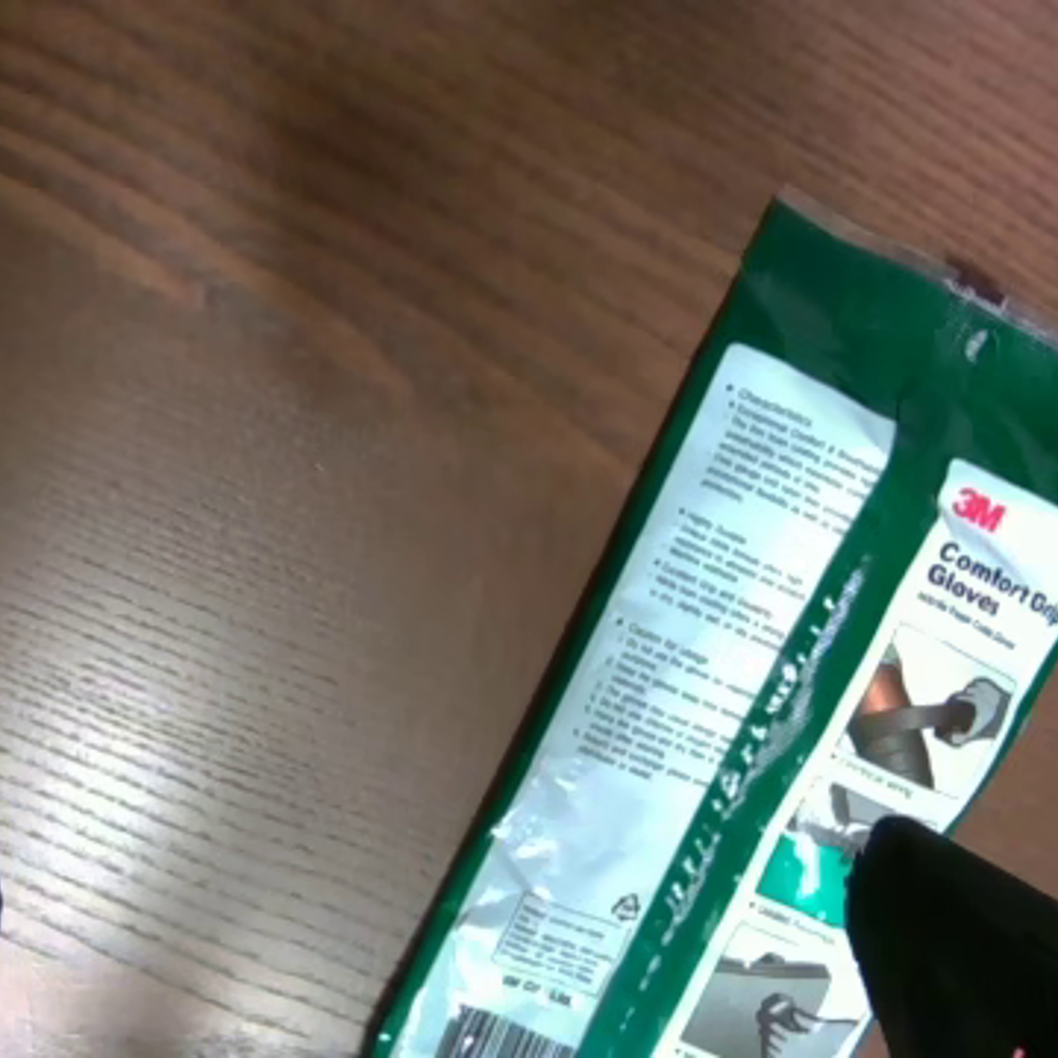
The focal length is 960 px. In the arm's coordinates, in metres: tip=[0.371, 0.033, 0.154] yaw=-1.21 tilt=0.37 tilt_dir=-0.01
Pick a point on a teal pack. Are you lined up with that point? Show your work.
Teal pack: at (900, 480)
Spot straight below the gripper: (327, 591)
Gap right in the image ≈ 0.152 m
Gap up in the image ≈ 0.031 m
Image right, in the arm's axes = (cos(yaw), sin(yaw)) = (cos(-1.21), sin(-1.21)) = (0.353, -0.936)
Image up, in the arm's axes = (-sin(yaw), cos(yaw)) = (0.936, 0.353)
Move = gap right × image right + gap up × image up = 0.152 × (0.353, -0.936) + 0.031 × (0.936, 0.353) = (0.083, -0.131) m
Target = tip + move = (0.371, 0.033) + (0.083, -0.131) = (0.454, -0.098) m
Length of the move = √(0.083² + (-0.131)²) = 0.155 m
Lined up (within 0.02 m)? 0.155 ≥ 0.02, so no
